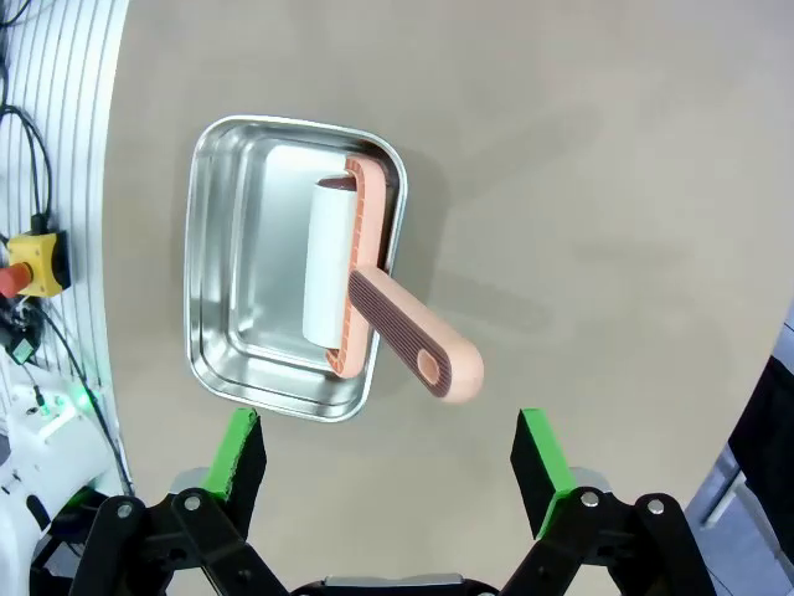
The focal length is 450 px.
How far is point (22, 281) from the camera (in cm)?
41.9
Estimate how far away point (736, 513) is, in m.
1.362
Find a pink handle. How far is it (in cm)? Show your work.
Location: (405, 330)
Edges: (395, 352), (433, 313)
Size in pixels = √((433 - 395)² + (352 - 313)²) = 54 px
Physical size ≈ 2.5 cm
Distance from the camera = focal length × physical size / size in pixels = 450 × 2.5 / 54 = 20.8 cm
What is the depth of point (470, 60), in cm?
26.0
